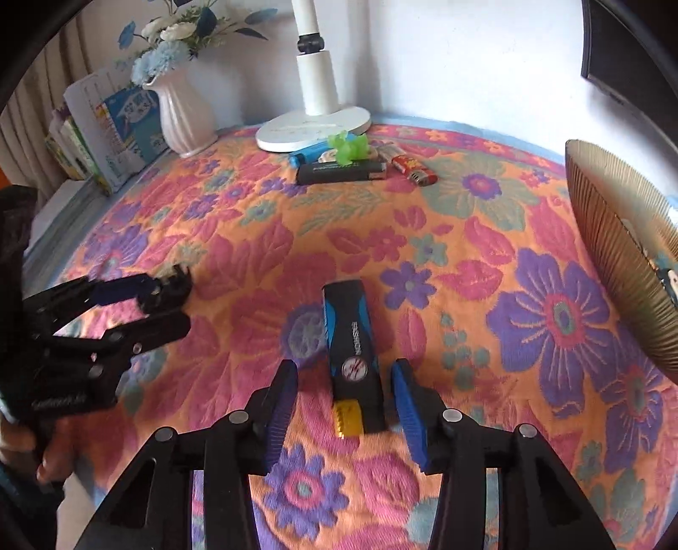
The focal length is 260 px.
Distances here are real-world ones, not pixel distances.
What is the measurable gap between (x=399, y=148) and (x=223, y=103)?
39.6cm

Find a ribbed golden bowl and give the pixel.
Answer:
(623, 254)

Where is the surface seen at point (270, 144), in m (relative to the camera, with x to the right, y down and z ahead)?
(-0.084, -0.183, 0.262)

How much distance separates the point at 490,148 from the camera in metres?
0.238

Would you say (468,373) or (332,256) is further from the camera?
(332,256)

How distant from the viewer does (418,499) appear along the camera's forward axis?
8.4cm

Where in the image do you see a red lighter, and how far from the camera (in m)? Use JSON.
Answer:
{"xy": [413, 168], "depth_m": 0.203}

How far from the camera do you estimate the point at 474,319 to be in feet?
0.424

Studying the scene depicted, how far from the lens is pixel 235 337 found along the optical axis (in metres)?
0.139

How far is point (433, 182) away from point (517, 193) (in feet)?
0.279

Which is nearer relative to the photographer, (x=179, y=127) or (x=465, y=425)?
(x=465, y=425)

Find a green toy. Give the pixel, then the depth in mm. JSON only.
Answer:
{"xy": [350, 146], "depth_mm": 201}

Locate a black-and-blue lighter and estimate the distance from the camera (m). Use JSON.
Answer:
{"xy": [354, 351], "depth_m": 0.115}

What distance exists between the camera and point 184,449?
60 mm

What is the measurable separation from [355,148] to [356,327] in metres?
0.165

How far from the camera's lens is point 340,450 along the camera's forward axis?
0.102 meters

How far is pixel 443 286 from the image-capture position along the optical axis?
0.143 m

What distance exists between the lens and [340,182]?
214mm

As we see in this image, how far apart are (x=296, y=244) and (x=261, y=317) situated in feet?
0.191

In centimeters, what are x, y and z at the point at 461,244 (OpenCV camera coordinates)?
(8.0, -3.6, 16.0)

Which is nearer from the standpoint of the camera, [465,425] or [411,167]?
[465,425]
